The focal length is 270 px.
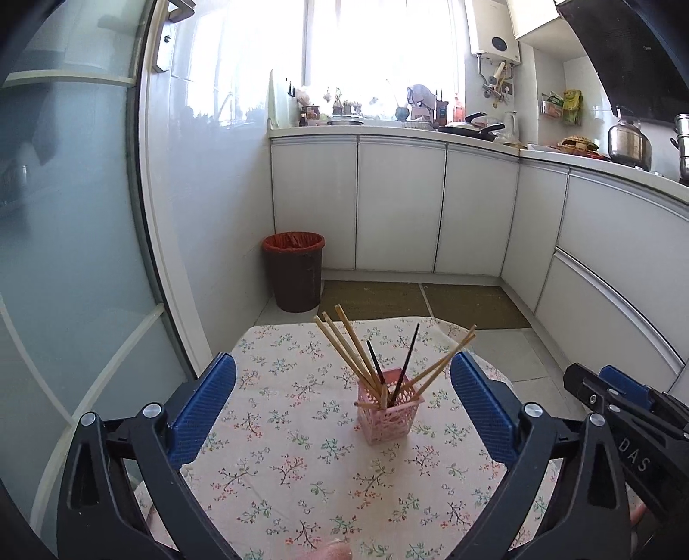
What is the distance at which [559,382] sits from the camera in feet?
2.299

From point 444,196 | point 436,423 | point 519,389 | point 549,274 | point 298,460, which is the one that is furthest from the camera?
point 444,196

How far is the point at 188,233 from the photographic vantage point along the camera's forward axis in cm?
58.0

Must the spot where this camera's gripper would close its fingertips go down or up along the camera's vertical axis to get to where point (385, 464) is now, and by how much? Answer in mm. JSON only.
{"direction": "down", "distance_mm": 238}

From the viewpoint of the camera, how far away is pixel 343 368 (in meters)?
0.511

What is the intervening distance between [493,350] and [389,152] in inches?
36.96

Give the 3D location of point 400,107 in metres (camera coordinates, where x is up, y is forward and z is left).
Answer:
(1.147, 1.444, -0.366)

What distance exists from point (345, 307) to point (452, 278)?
611 millimetres

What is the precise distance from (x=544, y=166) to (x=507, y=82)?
986 mm

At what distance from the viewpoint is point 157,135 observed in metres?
0.286

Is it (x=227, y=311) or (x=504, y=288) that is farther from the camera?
(x=504, y=288)

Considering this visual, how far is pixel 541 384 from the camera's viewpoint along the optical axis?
0.715m

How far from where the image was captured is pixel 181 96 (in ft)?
1.391

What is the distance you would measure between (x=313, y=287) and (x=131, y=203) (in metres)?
0.885

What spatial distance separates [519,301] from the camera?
1.128 meters

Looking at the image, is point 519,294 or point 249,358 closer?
point 249,358

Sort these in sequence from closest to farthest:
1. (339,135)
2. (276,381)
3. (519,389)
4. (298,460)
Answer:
(298,460) < (276,381) < (519,389) < (339,135)

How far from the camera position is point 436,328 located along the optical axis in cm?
59.9

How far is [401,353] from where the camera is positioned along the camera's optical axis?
54.6 cm

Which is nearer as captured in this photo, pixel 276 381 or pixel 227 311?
pixel 276 381

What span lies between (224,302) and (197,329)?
349 mm

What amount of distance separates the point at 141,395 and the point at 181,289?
0.664 ft

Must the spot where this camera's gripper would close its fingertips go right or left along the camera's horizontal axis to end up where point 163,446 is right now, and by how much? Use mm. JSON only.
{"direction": "left", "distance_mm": 53}

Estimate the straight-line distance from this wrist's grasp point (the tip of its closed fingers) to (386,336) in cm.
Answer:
47.4

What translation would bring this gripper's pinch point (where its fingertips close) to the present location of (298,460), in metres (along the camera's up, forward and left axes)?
(-0.234, 0.199, 0.069)

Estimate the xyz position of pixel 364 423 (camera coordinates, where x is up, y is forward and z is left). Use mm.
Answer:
(-221, 373, -30)

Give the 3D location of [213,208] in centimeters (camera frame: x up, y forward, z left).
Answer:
(21.5, 69.1, 38.5)
